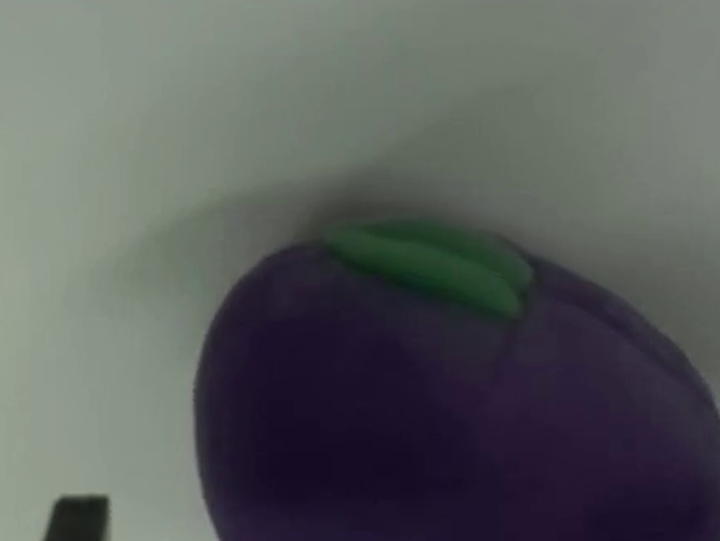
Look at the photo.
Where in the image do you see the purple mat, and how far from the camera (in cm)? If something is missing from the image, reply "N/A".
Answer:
N/A
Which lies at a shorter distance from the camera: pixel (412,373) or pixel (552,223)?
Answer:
The nearer one is pixel (412,373).
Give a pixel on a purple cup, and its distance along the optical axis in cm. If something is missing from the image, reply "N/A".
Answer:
N/A
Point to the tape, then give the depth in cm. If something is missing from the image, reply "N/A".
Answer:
N/A
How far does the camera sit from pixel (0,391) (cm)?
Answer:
It's about 21.9 centimetres away.
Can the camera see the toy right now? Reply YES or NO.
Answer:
YES
